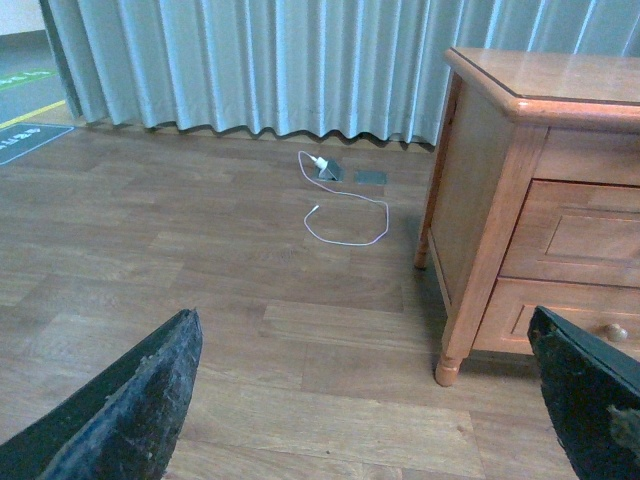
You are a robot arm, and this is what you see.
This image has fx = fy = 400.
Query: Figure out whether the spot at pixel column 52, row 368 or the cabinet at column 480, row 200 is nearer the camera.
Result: the cabinet at column 480, row 200
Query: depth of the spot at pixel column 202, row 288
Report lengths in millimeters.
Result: 931mm
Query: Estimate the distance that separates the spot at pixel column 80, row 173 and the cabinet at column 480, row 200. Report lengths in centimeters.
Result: 139.7cm
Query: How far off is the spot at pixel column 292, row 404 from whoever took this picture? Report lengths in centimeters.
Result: 68.3cm
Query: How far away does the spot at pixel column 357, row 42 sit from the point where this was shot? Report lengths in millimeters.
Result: 1497mm
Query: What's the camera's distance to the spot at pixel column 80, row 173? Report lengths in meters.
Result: 1.418m
